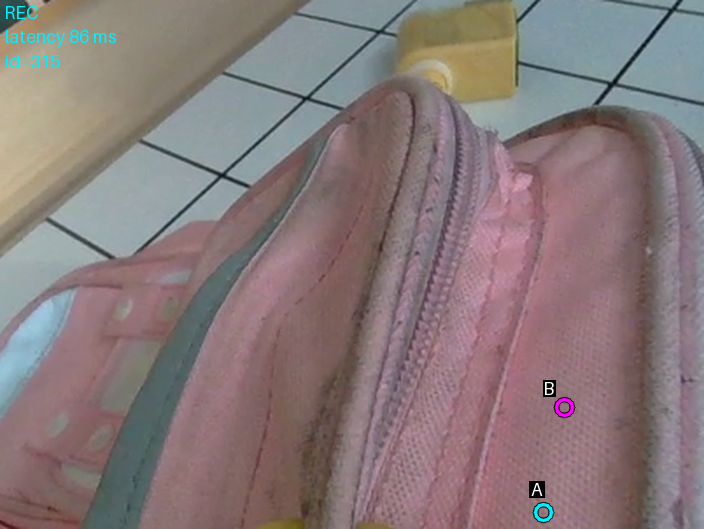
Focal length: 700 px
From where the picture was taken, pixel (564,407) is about 3.8 inches away.
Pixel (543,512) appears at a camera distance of 3.4 inches.
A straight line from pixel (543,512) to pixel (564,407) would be 0.6 inches long.
